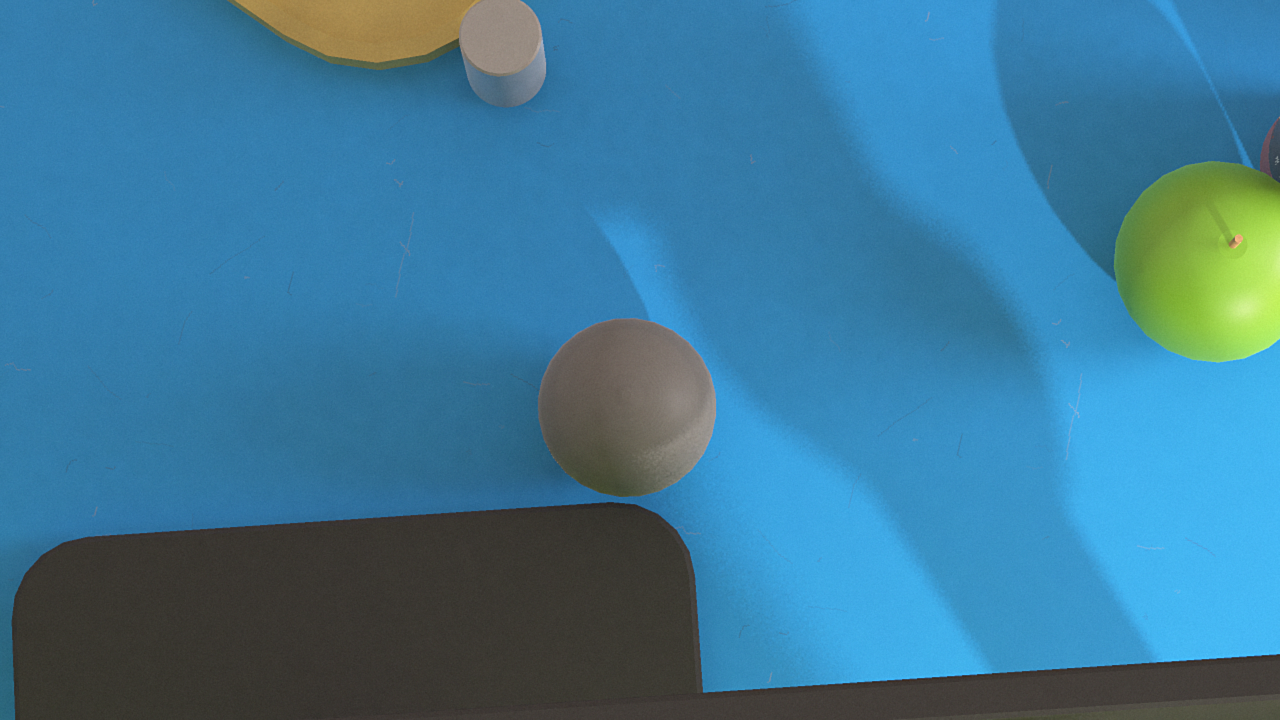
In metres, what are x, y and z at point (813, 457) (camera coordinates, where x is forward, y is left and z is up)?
(1.012, -0.057, -0.032)

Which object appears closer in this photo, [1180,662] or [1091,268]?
[1180,662]

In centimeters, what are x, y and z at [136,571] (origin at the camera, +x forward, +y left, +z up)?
(99.8, 16.2, -6.8)

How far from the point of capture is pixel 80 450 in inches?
39.91

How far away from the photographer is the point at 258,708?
39.02 inches

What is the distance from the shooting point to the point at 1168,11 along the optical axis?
1034mm

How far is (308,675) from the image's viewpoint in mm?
993

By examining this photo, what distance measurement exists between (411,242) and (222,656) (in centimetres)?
14.9

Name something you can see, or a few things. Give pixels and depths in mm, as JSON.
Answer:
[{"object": "cylinder", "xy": [503, 51], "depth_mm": 987}]

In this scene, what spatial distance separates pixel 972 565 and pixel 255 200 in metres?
0.26

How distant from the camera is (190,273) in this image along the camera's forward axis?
1022 mm

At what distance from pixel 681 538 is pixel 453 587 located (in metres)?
0.07

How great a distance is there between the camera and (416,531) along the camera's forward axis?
3.279 ft

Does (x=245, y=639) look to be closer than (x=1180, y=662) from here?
No

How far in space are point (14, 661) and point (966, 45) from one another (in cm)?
37.1

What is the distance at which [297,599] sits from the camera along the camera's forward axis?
99.6 cm

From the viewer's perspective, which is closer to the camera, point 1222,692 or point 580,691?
point 1222,692

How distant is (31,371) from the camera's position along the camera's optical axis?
1018 mm
